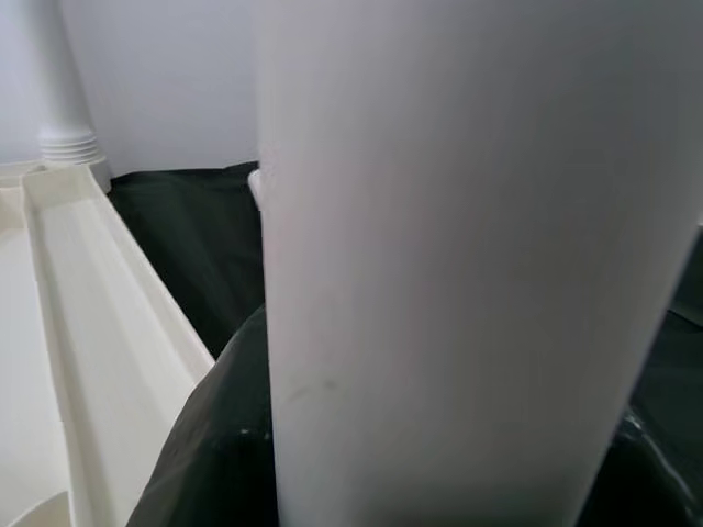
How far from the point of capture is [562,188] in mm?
44

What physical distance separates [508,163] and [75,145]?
1.561 feet

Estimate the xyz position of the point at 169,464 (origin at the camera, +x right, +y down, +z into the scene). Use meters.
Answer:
(-0.023, 0.027, 0.057)

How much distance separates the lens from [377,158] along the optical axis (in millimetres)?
45

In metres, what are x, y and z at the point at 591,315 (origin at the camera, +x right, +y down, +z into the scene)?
(0.027, 0.007, 0.050)

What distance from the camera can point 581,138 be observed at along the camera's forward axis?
0.139 feet

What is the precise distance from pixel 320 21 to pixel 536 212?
0.094 ft

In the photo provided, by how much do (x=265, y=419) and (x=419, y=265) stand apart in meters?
0.030

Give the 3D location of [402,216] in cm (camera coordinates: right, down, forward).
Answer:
(0.5, -0.4, 4.7)

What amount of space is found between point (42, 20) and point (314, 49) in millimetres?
484

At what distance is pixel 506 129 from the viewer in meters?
0.042

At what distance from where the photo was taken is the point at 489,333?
0.050m

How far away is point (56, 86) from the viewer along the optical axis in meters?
0.413

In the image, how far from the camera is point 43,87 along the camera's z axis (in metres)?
0.411

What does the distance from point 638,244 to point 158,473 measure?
64 millimetres

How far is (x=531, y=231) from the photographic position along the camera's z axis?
4.6cm

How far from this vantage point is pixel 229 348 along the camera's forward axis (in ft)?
0.239
